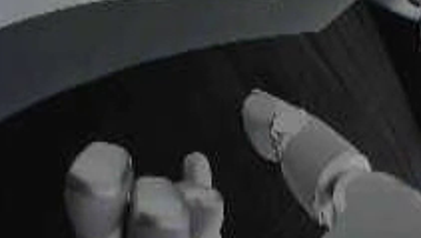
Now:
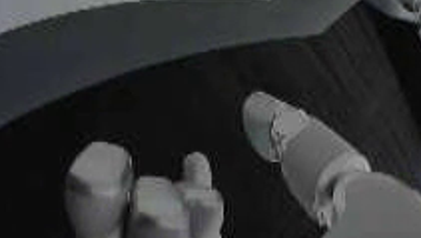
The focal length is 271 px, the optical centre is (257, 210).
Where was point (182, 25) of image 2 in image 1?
[184, 21]
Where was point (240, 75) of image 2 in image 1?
[241, 73]
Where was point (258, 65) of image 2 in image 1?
[258, 63]
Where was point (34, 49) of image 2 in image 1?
[36, 43]
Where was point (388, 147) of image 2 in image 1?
[389, 145]
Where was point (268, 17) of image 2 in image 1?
[270, 12]
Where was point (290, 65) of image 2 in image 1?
[290, 63]
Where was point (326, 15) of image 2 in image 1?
[327, 13]
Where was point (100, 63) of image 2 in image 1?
[102, 58]
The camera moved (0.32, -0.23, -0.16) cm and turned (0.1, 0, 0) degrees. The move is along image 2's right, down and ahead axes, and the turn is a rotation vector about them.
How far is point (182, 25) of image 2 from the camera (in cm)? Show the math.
Same point in image 1: (184, 21)
Lens distortion: too large to triangulate
Estimated depth ≈ 30.7 cm
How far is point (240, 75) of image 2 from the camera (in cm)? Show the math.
Same point in image 1: (241, 73)
Lens distortion: too large to triangulate
Estimated depth ≈ 102.1 cm
